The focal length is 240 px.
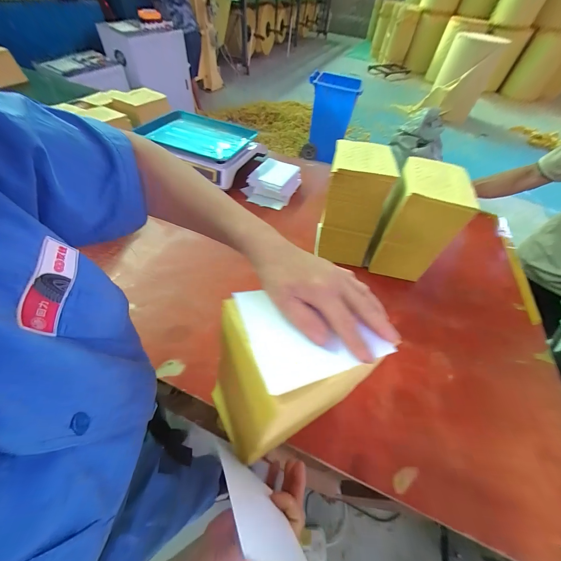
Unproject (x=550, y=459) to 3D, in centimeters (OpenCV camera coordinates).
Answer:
(42.1, 28.0, 38.2)

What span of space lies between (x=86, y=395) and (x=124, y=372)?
0.133 feet

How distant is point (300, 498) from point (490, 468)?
297 mm

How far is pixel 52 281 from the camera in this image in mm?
192

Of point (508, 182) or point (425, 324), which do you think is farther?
point (508, 182)

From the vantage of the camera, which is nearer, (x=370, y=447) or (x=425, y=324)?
(x=370, y=447)

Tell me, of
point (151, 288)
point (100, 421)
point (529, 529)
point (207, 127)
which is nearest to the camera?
point (100, 421)

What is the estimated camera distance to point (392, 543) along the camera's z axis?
91.9 centimetres

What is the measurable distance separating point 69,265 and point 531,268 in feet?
4.430

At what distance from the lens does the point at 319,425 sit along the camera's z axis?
38.3 centimetres

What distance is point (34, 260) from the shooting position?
0.606 ft

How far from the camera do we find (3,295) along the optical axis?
0.551 ft

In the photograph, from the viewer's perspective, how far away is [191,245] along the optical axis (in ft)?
2.103

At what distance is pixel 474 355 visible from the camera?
48.8 cm

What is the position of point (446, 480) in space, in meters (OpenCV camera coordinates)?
(0.241, 0.290, 0.354)

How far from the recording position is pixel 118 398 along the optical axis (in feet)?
0.744

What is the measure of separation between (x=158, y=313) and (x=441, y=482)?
1.781ft

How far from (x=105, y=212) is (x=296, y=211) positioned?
1.817 feet

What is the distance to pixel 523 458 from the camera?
1.246ft

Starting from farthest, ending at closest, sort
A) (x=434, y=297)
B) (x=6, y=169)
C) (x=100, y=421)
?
(x=434, y=297), (x=100, y=421), (x=6, y=169)

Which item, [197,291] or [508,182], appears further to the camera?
[508,182]

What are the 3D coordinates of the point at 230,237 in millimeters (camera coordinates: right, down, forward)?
(-58, -50, 283)

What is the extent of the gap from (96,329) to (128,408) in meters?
0.082
